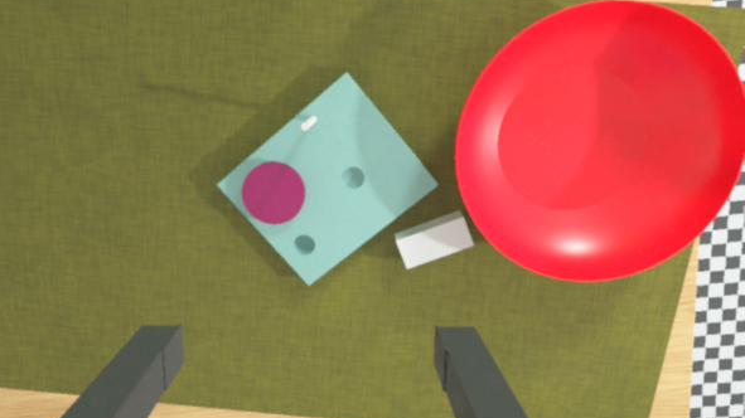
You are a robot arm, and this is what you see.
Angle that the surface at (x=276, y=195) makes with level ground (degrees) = 0
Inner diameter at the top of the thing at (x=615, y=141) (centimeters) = 20.5
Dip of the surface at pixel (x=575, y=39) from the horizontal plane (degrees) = 35
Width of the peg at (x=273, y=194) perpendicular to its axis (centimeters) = 5.4
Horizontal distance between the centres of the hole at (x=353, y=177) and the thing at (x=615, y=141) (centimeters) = 18.4
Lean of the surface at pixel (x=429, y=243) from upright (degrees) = 90
